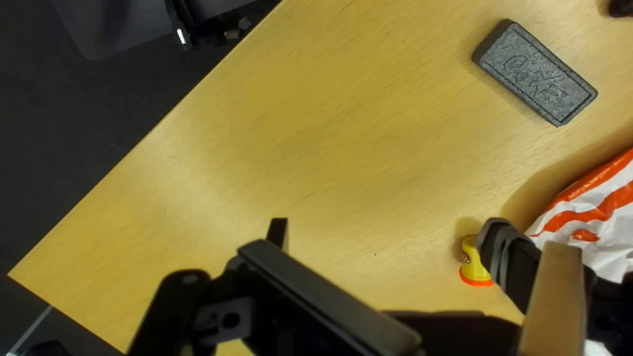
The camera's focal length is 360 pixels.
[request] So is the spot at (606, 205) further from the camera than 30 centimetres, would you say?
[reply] Yes
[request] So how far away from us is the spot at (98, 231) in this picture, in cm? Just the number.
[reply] 57.7
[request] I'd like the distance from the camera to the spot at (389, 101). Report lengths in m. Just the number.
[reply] 0.429
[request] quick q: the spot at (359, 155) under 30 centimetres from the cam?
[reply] No
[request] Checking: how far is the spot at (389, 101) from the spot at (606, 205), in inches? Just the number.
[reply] 11.0
